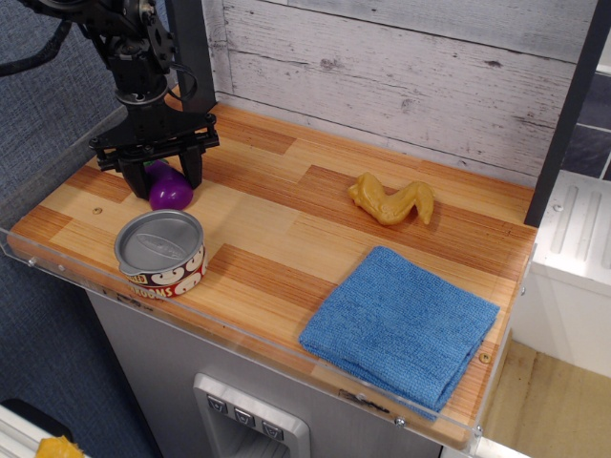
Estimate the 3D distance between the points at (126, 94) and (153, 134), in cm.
4.1
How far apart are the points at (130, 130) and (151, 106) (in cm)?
5.2
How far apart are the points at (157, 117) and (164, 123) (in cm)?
0.9
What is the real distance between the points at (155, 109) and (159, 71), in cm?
3.1
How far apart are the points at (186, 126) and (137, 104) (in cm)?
5.7
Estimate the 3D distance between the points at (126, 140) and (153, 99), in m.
0.06
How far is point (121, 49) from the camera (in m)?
0.41
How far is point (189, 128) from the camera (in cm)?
47.6
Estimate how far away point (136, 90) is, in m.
0.43
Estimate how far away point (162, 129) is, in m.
0.46
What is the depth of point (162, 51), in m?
0.41
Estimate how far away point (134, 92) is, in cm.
42.9
